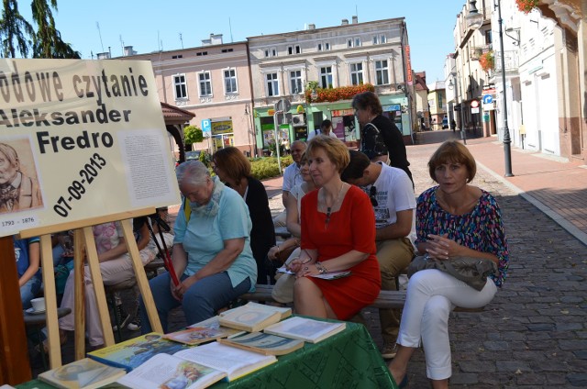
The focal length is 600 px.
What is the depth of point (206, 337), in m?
2.818
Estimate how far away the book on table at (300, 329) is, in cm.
277.0
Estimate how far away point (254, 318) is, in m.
2.943
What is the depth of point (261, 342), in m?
2.604
